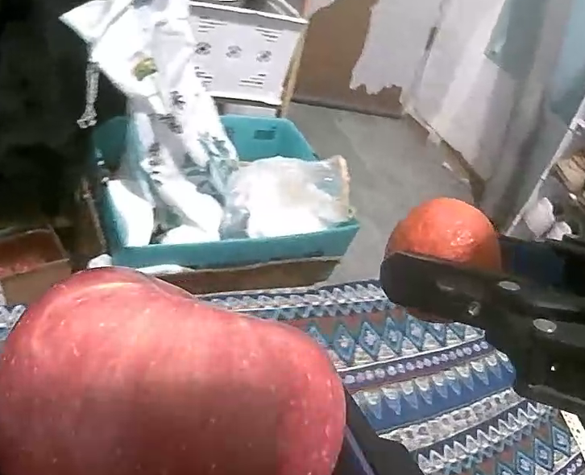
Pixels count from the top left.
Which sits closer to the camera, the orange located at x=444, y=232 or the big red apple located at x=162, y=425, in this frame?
big red apple
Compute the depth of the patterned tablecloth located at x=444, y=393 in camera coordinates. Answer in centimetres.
53.3
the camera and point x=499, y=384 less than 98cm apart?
Yes.
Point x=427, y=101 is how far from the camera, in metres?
1.976
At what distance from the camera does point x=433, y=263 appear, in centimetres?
16.3
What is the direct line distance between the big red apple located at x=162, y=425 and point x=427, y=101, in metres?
2.087
